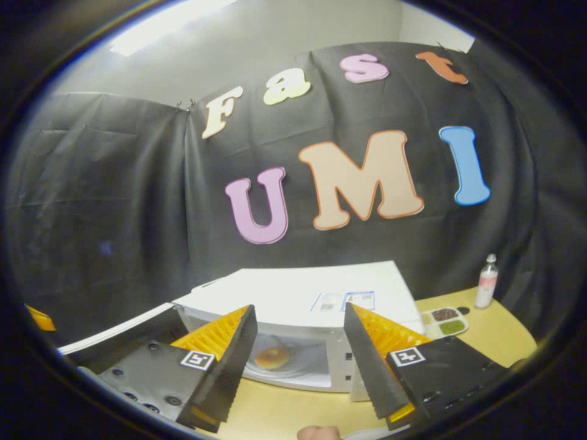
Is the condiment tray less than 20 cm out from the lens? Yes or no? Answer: no
